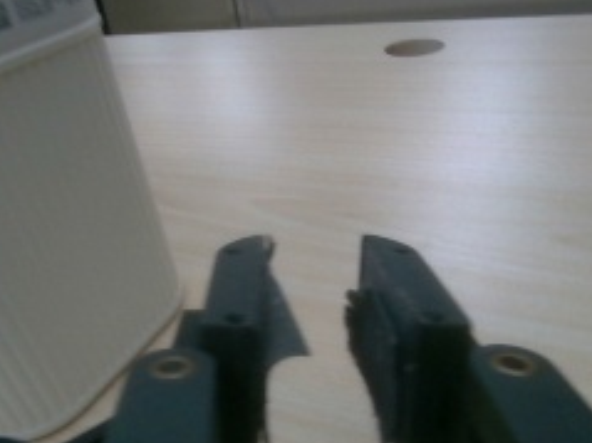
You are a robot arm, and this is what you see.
Looking at this photo, what's the depth of the spot at (112, 248) (m)?
~0.185 m
What depth would a depth sensor at the camera report for the spot at (481, 293) (m)?
~0.215 m
how far away is the spot at (464, 8) from the camera in this shot
Report lengths in m.
~1.614 m
At what distance from the camera does the spot at (509, 102) appear (m)?
~0.355 m
Let me know the depth of the spot at (511, 73). Report lengths in m.
~0.395 m
What is the distance between the camera and the spot at (115, 211) (m)?
~0.184 m
Measure the spot at (509, 102) to the spot at (511, 73), straight line. Report lengths in m.
~0.053 m
what depth is the spot at (501, 92) at
Report lengths in m.
~0.371 m
